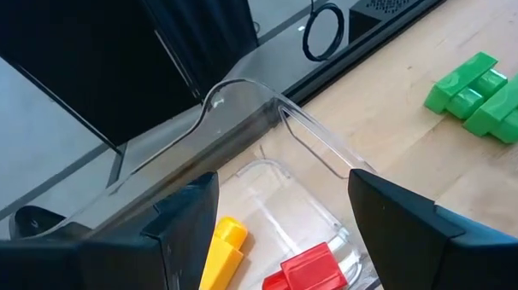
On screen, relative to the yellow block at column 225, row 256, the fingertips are higher.
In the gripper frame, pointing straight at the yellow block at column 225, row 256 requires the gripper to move down.
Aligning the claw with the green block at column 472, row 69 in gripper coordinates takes 19.5 cm right and 2.9 cm up.
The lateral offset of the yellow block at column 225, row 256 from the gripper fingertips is 3.6 cm left.
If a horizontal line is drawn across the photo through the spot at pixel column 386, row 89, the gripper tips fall below it.
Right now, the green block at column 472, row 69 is 26.3 cm from the gripper tips.
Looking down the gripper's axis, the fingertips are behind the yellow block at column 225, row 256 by 8.2 cm.
